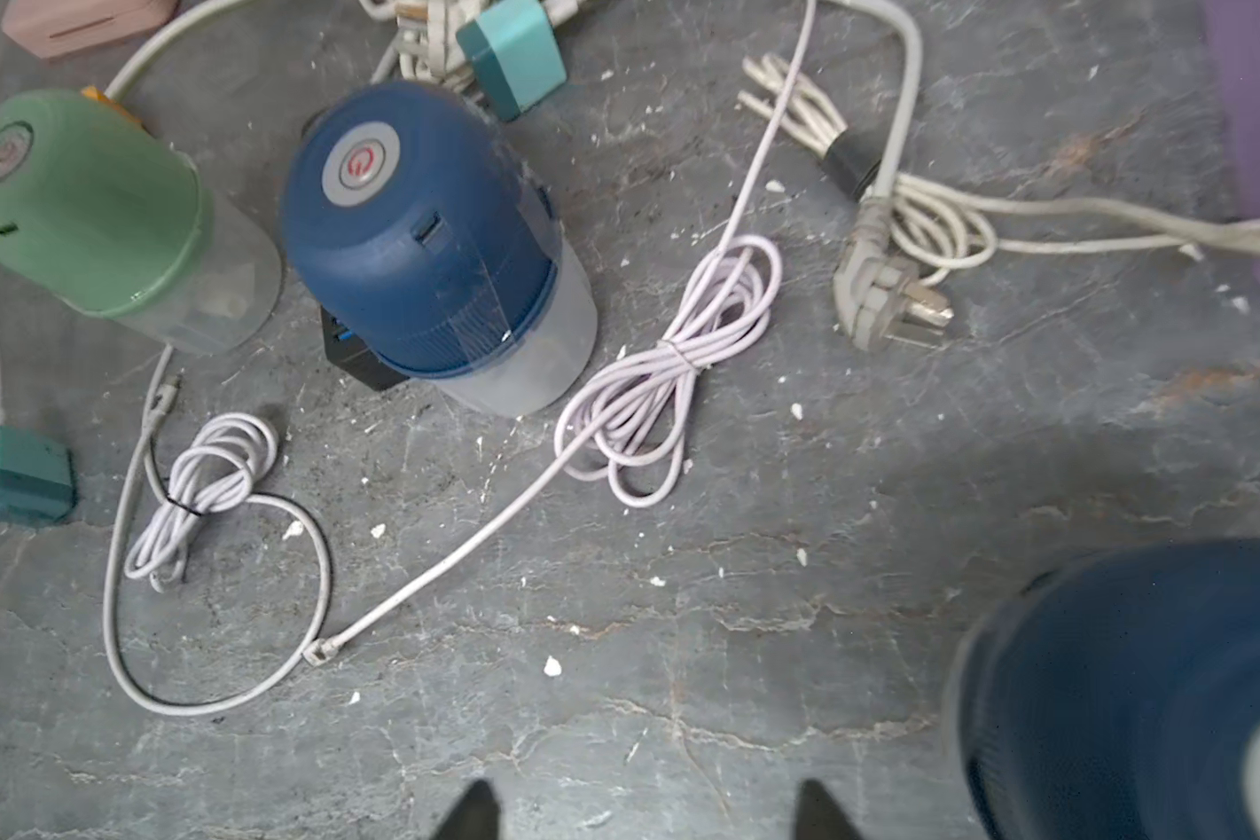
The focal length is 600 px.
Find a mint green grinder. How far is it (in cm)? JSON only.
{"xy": [78, 208], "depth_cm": 25.5}
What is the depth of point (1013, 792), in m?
0.126
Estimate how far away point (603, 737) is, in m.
0.236
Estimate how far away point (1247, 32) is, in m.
0.215
